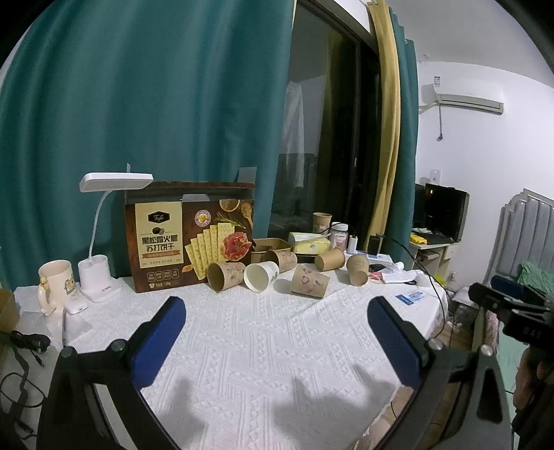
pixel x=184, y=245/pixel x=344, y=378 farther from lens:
pixel x=184, y=245
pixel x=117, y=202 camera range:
462 millimetres
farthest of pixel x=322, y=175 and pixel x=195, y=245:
pixel x=322, y=175
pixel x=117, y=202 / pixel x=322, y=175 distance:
1270 millimetres
